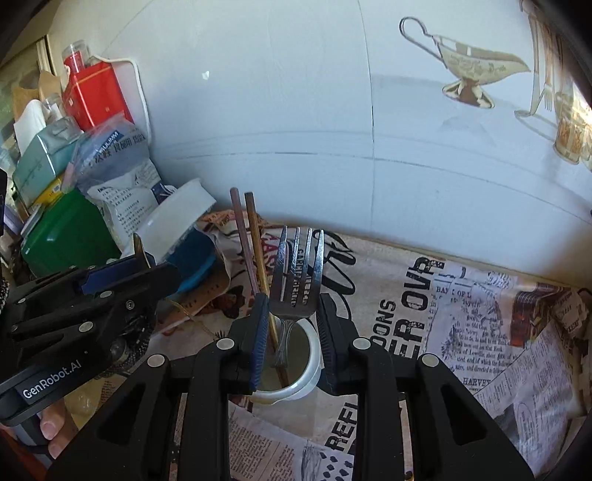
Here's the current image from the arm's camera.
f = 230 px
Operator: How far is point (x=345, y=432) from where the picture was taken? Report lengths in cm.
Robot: 18.8cm
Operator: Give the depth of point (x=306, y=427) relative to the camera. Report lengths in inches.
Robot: 7.9in
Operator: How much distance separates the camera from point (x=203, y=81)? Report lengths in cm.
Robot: 22.7cm
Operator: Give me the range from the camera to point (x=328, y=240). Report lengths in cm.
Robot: 30.6cm
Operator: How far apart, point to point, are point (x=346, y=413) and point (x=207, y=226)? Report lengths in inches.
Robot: 12.1in
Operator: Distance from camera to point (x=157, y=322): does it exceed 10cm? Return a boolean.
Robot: True
